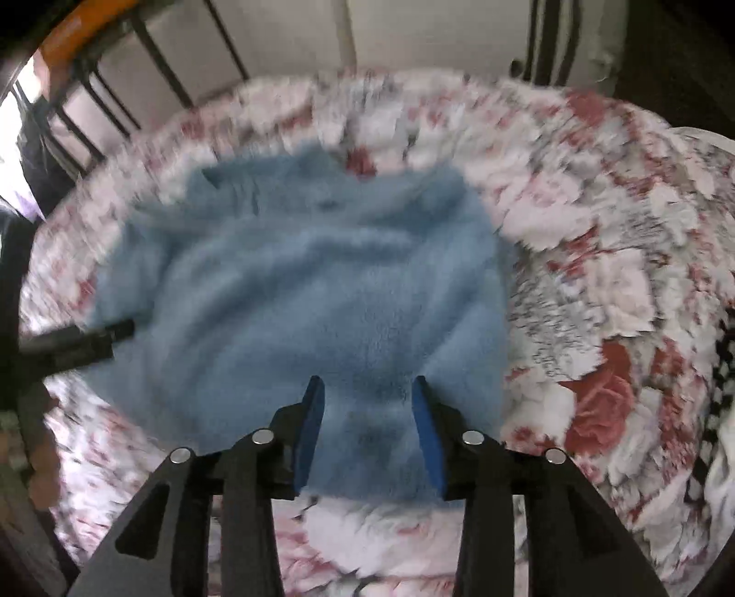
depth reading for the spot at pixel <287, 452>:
74 mm.
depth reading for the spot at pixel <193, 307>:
177 mm.
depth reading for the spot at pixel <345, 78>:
264 mm.
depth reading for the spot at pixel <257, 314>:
173 mm.
